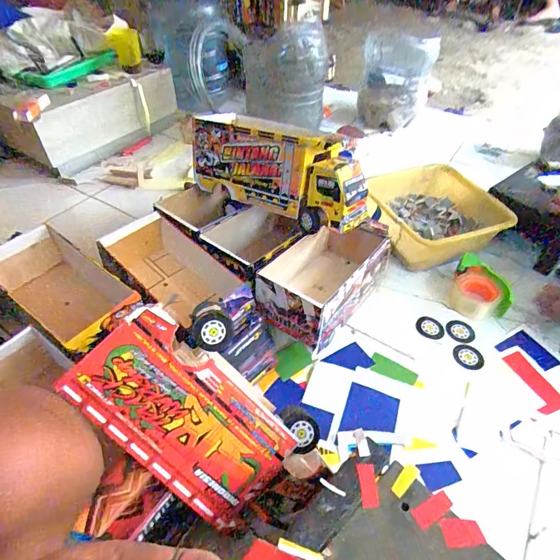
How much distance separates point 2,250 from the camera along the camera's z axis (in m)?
0.662

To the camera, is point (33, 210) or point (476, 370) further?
point (33, 210)

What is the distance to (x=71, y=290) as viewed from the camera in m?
0.707

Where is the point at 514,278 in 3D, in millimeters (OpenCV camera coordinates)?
(531, -4, 861)

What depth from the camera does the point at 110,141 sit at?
3.802ft

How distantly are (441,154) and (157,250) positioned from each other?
0.959 metres

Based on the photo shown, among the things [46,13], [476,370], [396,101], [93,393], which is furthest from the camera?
[396,101]

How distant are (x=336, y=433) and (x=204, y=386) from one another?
28.6 centimetres

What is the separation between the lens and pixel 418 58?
1148 millimetres

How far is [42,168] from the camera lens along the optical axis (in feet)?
3.664

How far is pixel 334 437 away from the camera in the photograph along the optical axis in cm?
61.5

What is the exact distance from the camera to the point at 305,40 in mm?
950

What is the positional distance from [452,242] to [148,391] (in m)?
0.669

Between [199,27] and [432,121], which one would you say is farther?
[432,121]

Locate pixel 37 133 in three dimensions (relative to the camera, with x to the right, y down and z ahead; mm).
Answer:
(-676, -408, 1058)

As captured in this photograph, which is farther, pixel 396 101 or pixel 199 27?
pixel 396 101

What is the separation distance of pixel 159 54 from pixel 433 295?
108.6 cm

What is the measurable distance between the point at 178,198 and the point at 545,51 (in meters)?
2.381

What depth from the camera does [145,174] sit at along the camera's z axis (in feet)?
3.649

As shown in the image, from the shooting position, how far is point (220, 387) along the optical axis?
1.457ft

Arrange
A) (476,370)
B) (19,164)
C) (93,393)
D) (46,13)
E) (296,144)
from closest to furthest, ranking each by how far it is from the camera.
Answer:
(93,393) → (296,144) → (476,370) → (46,13) → (19,164)

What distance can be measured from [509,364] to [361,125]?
2.995 feet

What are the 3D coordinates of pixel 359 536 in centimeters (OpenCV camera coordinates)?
(7.4, 23.9, 35.4)
